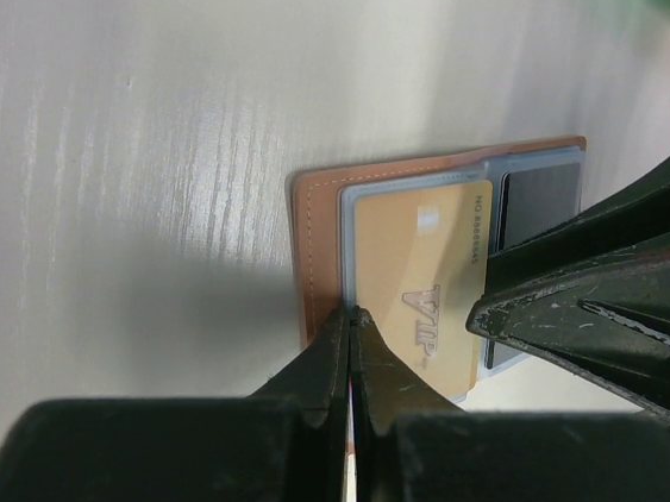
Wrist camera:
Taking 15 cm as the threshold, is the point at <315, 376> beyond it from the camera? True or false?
false

